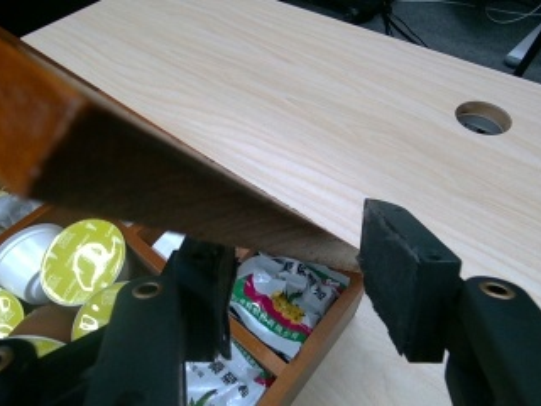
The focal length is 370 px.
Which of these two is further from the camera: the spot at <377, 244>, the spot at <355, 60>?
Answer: The spot at <355, 60>, by depth.
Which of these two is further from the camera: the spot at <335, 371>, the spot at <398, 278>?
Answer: The spot at <335, 371>, by depth.
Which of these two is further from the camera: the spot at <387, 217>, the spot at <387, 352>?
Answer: The spot at <387, 352>, by depth.
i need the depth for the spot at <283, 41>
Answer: The camera is 449 millimeters from the spot at <283, 41>.
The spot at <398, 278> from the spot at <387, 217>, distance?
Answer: Roughly 16 millimeters.
